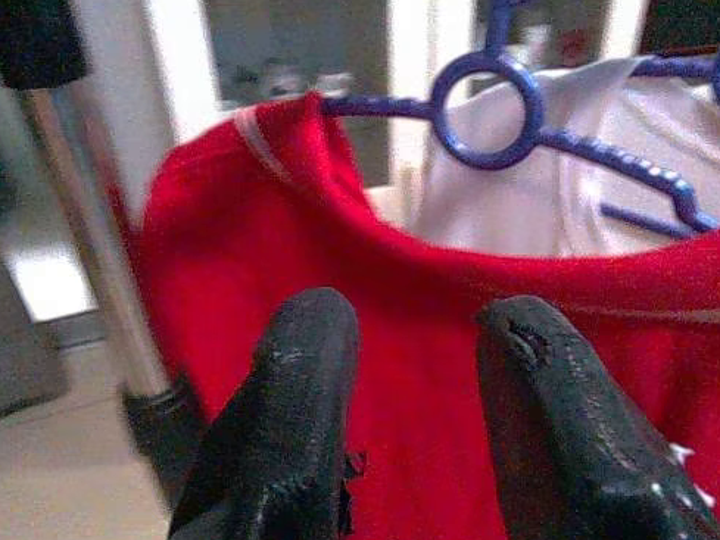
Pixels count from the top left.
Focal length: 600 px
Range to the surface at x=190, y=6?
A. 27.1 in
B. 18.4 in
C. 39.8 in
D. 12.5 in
A.

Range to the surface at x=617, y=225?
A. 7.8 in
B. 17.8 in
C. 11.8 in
C.

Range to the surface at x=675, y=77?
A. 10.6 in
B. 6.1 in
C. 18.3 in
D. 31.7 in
A.

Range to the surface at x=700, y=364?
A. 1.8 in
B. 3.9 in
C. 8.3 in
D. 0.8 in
C.

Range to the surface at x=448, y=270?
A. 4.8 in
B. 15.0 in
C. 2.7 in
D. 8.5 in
D.

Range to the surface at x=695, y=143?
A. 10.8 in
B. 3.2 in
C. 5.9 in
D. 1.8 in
A.

